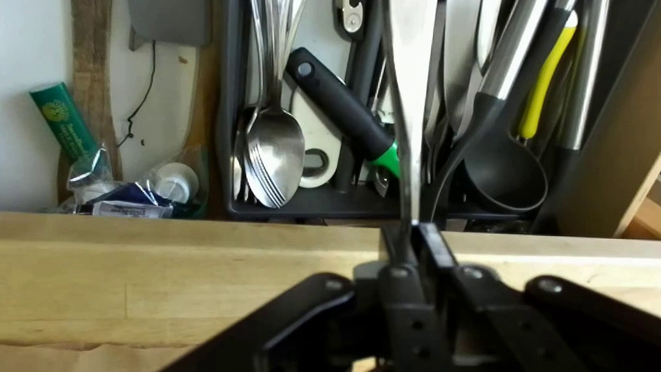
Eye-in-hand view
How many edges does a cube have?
Twelve edges
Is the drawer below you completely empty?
No, it holds utensils
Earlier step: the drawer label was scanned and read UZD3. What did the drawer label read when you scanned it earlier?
UZD3
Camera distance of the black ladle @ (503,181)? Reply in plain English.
Roughly 42.7 centimetres from the viewpoint.
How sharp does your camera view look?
The view is somewhat soft and grainy, with little fine detail.
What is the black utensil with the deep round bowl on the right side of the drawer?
A ladle
